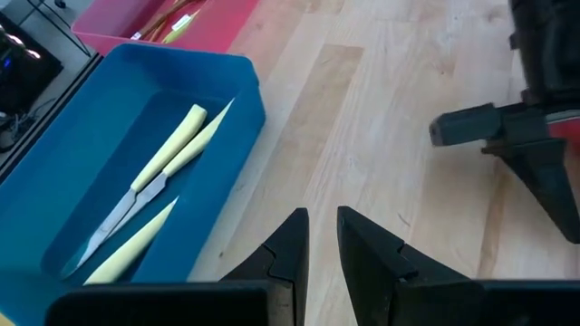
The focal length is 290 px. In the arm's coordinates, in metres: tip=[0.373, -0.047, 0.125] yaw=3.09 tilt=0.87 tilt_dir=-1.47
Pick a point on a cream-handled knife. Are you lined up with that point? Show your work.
Cream-handled knife: pixel (113, 266)
Going straight down, the gripper lands at: (337, 274)
Error right in the picture ~ -0.192 m
Error up in the picture ~ 0.011 m
Picture right, in the arm's axes = (cos(yaw), sin(yaw)) = (cos(3.09), sin(3.09)) = (-0.999, 0.052)
Picture up, in the arm's axes = (-sin(yaw), cos(yaw)) = (-0.052, -0.999)
Move = error right * picture right + error up * picture up = -0.192 * (-0.999, 0.052) + 0.011 * (-0.052, -0.999) = (0.191, -0.021) m
Goal = tip + move = (0.373, -0.047) + (0.191, -0.021) = (0.564, -0.068) m
Length of the move = sqrt(0.191**2 + (-0.021)**2) = 0.192 m
Lined up (within 0.02 m)? 0.192 >= 0.02, so no
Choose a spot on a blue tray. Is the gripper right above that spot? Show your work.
Blue tray: pixel (65, 186)
Going straight down, the gripper lands at: (337, 274)
Error right in the picture ~ -0.281 m
Error up in the picture ~ 0.098 m
Picture right, in the arm's axes = (cos(yaw), sin(yaw)) = (cos(3.09), sin(3.09)) = (-0.999, 0.052)
Picture up, in the arm's axes = (-sin(yaw), cos(yaw)) = (-0.052, -0.999)
Move = error right * picture right + error up * picture up = -0.281 * (-0.999, 0.052) + 0.098 * (-0.052, -0.999) = (0.276, -0.113) m
Goal = tip + move = (0.373, -0.047) + (0.276, -0.113) = (0.649, -0.160) m
Length of the move = sqrt(0.276**2 + (-0.113)**2) = 0.298 m
Lined up (within 0.02 m)? 0.298 >= 0.02, so no
